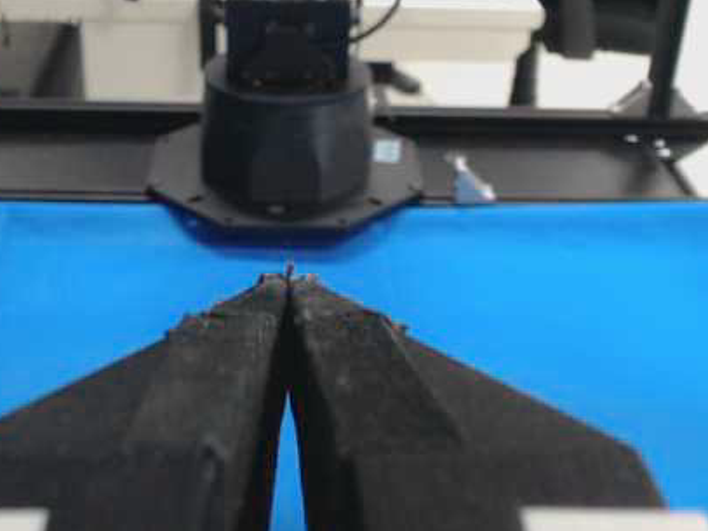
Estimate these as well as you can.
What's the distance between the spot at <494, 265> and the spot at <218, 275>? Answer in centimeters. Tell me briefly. Around 19.3 cm, point to point.
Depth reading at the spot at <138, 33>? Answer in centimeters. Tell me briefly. Somewhere near 153.7 cm.
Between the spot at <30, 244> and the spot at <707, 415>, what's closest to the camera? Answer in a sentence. It's the spot at <707, 415>.
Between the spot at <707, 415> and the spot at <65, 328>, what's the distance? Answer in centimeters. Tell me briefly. 38.6 cm
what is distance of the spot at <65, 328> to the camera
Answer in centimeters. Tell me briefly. Roughly 69.0 cm from the viewpoint.
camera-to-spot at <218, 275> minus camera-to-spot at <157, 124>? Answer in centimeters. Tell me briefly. Roughly -21.5 cm.
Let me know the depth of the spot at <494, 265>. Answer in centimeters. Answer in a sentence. Its depth is about 78.4 cm.
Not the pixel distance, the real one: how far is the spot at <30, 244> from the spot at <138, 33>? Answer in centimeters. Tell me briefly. Looks like 81.8 cm.
